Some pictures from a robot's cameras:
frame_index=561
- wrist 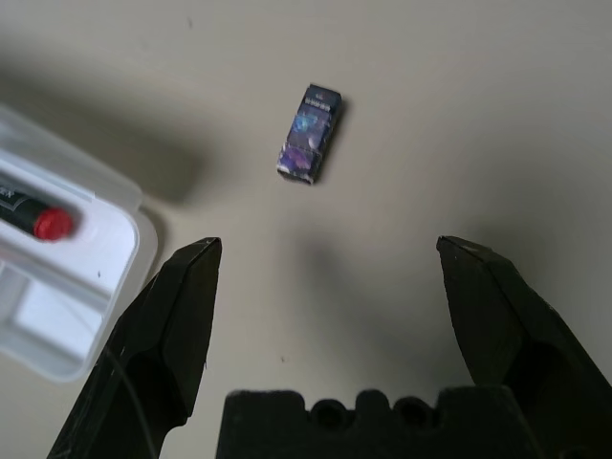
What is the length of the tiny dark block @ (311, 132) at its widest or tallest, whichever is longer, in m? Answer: Roughly 0.042 meters
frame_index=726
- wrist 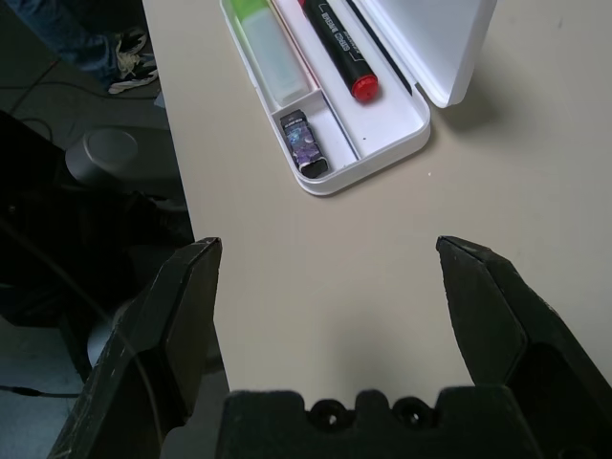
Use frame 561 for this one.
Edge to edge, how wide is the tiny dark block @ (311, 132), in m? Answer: Roughly 0.017 meters
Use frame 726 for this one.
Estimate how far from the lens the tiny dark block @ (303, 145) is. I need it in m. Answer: Roughly 0.228 meters
